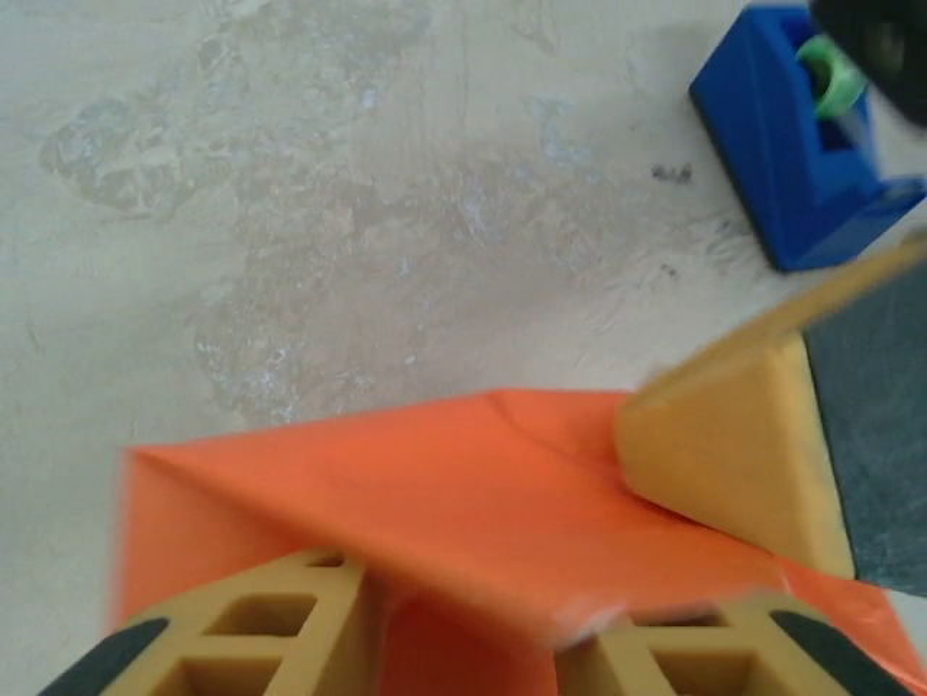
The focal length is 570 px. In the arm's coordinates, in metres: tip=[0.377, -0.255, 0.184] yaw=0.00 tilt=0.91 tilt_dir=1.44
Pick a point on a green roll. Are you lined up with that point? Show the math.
Green roll: at (837, 86)
Spot straight below the gripper: (393, 587)
Offset right in the picture ≈ 0.227 m
Offset up in the picture ≈ 0.258 m
Picture right, in the arm's axes = (cos(yaw), sin(yaw)) = (cos(0.00), sin(0.00)) = (1.000, 0.000)
Picture up, in the arm's axes = (-sin(yaw), cos(yaw)) = (0.000, 1.000)
Move = offset right × picture right + offset up × picture up = 0.227 × (1.000, 0.000) + 0.258 × (0.000, 1.000) = (0.227, 0.258) m
Target = tip + move = (0.377, -0.255) + (0.227, 0.258) = (0.604, 0.003) m
Length of the move = √(0.227² + 0.258²) = 0.344 m
Lined up (within 0.02 m)? 0.344 ≥ 0.02, so no
